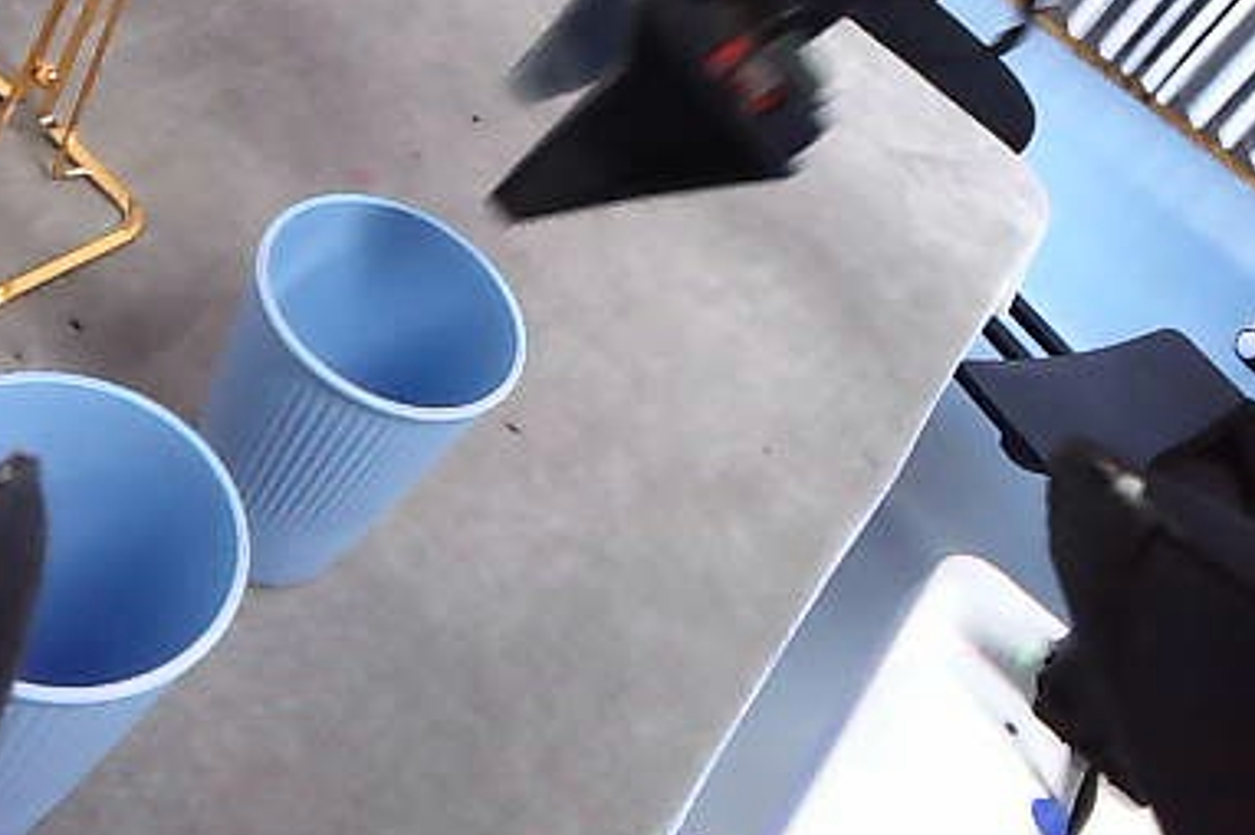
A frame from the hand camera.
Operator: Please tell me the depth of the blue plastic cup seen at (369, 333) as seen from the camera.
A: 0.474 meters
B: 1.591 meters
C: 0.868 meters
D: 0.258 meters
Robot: A
